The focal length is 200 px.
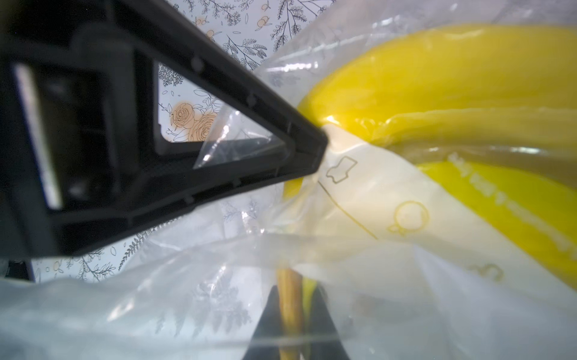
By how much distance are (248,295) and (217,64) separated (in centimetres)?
15.4

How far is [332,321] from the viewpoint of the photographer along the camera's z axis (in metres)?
0.071

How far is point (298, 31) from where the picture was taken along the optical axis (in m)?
0.201

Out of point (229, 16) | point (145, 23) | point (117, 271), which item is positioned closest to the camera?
point (145, 23)

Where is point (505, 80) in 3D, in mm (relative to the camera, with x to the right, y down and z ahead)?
(73, -32, 68)

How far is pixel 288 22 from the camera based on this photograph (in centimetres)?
20.6

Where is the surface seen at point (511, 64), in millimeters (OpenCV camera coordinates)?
(73, -36, 67)

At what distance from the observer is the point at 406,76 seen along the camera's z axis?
2.94 inches

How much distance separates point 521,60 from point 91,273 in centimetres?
33.1

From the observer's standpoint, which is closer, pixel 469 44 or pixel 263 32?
pixel 469 44

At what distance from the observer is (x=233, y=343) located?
0.512ft

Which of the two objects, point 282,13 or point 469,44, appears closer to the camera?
point 469,44

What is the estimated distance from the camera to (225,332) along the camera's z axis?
166 mm

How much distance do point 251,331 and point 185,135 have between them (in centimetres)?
19.5

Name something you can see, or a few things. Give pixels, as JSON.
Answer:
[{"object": "brownish banana stem", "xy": [289, 293]}]

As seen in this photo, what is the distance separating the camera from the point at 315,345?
0.062m

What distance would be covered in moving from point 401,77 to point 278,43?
0.168 meters

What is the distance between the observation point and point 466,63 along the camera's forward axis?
7.0cm
